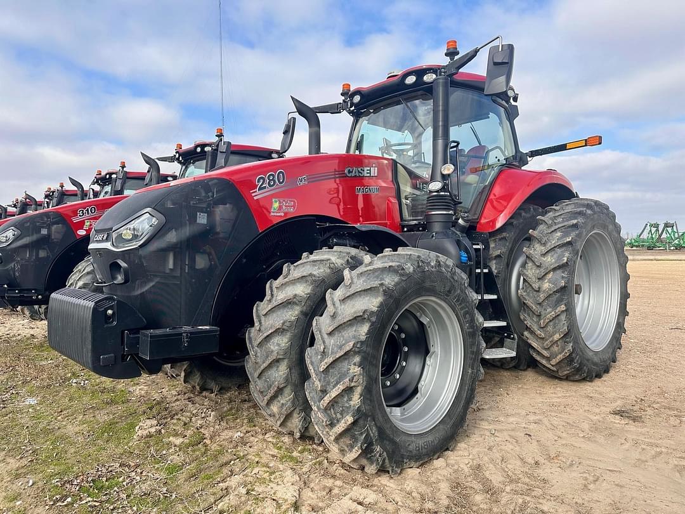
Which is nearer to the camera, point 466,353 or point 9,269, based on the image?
point 466,353

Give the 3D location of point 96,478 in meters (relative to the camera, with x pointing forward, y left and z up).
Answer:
(2.57, 1.35, -1.21)

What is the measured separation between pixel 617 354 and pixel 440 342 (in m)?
3.34

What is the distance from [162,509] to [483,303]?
292 cm

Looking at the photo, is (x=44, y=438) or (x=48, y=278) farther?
(x=48, y=278)

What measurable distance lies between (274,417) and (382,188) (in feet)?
6.56

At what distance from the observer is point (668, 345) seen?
579 cm

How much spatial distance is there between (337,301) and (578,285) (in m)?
2.87

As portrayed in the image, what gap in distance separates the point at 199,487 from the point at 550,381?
3.24m

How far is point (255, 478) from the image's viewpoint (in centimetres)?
249

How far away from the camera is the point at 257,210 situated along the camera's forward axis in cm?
308

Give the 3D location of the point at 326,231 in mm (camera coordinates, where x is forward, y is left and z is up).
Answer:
(3631, 121, 195)

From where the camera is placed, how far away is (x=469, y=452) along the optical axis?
2822mm

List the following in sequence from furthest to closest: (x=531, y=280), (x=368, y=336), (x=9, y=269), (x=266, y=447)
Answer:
(x=9, y=269), (x=531, y=280), (x=266, y=447), (x=368, y=336)

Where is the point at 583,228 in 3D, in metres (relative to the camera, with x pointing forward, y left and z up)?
(4.22, -2.17, 0.26)

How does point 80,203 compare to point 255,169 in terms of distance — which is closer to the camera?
point 255,169

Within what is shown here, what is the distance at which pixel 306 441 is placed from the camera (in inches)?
115

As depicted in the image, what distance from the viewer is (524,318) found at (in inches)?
159

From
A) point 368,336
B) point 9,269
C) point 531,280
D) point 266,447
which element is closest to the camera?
point 368,336

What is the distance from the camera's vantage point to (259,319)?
2.73 meters

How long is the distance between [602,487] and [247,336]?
2104 mm

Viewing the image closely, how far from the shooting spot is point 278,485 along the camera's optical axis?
241 cm

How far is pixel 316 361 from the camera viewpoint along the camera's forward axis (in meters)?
2.42
